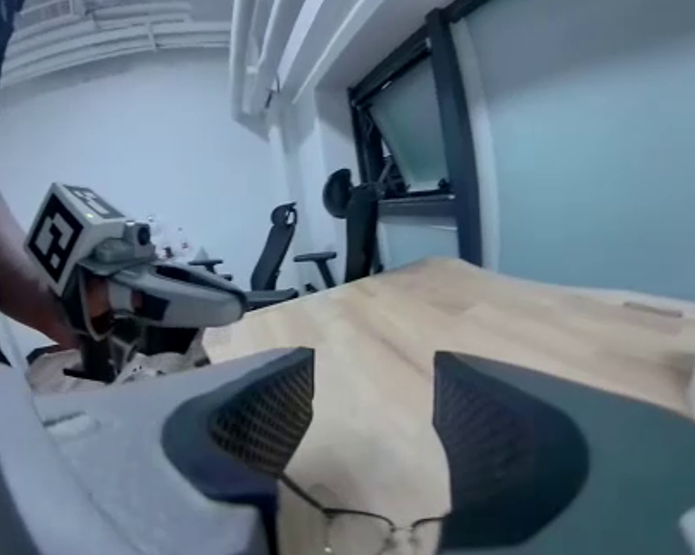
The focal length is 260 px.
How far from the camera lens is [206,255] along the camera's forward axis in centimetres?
242.8

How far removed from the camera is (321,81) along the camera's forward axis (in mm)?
1441

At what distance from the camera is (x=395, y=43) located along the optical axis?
1.023 meters

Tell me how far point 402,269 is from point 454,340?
0.454 m

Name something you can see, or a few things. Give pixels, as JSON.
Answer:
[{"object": "glasses", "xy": [366, 533]}]

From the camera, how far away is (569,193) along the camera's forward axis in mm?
693

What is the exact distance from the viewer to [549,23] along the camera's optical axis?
0.460 meters

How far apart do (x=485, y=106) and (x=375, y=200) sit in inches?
25.38

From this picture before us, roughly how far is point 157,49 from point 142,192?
147.1 centimetres

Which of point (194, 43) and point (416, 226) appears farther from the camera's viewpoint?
point (194, 43)

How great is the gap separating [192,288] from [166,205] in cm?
267.4

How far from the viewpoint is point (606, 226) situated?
61.4cm

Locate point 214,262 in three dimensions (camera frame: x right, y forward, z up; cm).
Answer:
(-99.3, 186.4, 8.3)

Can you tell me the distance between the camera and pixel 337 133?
171.2 centimetres

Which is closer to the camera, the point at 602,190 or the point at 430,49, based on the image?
the point at 602,190

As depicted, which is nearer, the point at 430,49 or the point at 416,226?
the point at 430,49

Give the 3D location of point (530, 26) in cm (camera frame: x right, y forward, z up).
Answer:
(65.4, 52.1, 86.8)

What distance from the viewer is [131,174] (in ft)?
6.601
